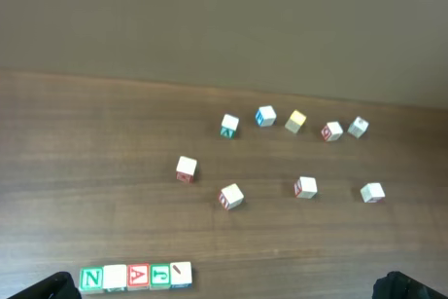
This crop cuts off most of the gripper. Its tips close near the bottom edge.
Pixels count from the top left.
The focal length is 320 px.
You're trying to reach the teal-topped cube near (90, 273). Move left or right?
A. right
B. left
=> B. left
How far forward along the tool axis does the teal-topped cube near (90, 273) sit relative to the gripper's fingertips?
A. 538 millimeters
B. 2452 millimeters
C. 252 millimeters
D. 1149 millimeters
=> C. 252 millimeters
